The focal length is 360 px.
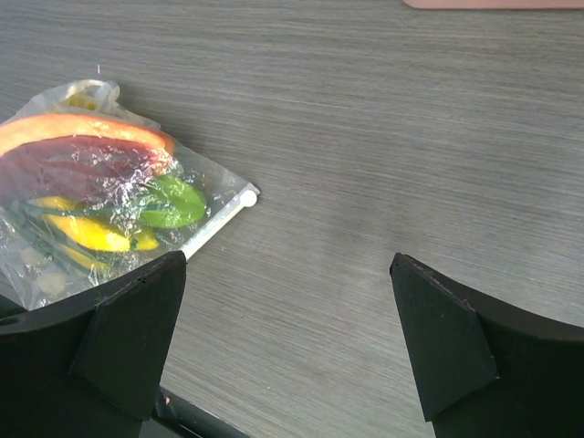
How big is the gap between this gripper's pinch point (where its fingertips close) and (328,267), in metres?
0.179

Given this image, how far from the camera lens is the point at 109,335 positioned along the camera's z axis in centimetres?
8.9

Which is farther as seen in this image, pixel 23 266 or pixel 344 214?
pixel 23 266

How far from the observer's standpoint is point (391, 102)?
0.301m

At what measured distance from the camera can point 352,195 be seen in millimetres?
314

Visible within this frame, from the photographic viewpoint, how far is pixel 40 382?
65 millimetres

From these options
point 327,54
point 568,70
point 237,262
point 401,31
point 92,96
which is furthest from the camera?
point 92,96

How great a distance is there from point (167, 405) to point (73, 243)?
20.7 centimetres

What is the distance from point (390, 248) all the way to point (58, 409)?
26.5cm

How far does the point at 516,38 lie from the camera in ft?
0.870

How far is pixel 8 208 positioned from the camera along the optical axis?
1.155 feet

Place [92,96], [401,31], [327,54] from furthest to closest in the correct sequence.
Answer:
[92,96]
[327,54]
[401,31]

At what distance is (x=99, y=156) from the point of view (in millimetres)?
325

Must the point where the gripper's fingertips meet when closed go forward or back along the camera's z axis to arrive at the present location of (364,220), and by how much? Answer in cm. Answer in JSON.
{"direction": "forward", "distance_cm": 16.1}

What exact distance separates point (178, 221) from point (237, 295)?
9.4 cm

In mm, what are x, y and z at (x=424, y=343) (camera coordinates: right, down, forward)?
(41, 39, 111)

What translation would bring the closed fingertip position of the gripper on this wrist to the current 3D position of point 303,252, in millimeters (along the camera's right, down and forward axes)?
(12, 13, 183)

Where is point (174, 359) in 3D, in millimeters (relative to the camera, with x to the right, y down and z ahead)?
(-130, 155, 390)

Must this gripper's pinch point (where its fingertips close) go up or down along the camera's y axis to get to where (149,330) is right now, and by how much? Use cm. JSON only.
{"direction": "down", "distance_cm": 1.7}

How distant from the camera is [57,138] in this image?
1.077 feet

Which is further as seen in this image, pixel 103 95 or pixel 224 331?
pixel 103 95

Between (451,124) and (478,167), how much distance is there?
0.132 ft

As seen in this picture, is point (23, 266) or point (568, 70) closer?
point (568, 70)

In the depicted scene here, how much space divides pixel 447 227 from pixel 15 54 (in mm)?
592

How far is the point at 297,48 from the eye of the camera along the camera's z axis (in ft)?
1.088

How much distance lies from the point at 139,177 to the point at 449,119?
27.3 cm

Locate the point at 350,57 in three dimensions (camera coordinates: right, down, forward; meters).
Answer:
(0.051, -0.142, 0.313)
